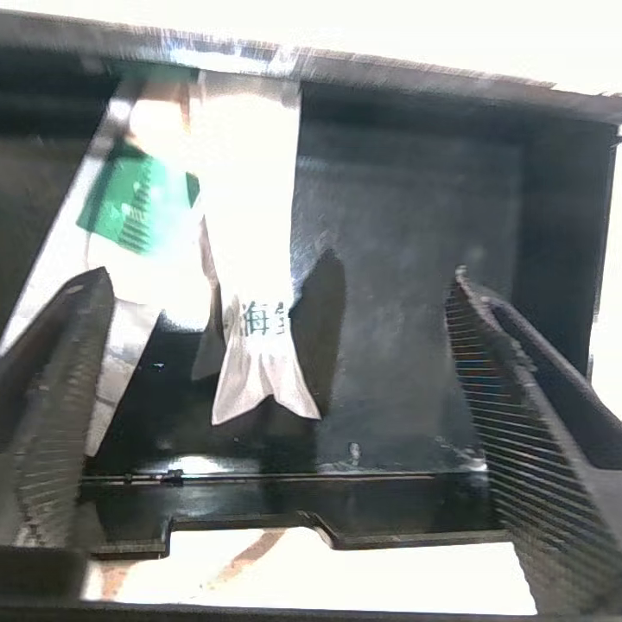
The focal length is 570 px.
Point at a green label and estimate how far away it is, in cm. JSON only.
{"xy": [143, 193], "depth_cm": 16.5}
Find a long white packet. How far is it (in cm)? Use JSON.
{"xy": [247, 111], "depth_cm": 15.8}
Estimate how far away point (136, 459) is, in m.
0.178
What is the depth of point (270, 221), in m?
0.167
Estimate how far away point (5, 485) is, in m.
0.065
